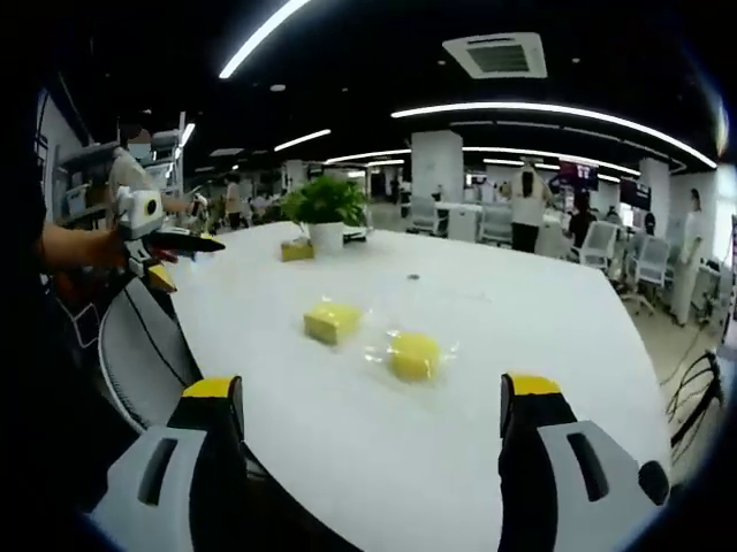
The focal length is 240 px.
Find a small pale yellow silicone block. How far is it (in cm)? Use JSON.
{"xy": [416, 353], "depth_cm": 33.4}
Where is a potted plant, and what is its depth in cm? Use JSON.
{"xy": [328, 204], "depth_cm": 90.3}
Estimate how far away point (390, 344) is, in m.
0.42
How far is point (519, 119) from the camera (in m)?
3.51
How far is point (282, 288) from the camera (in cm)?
66.8
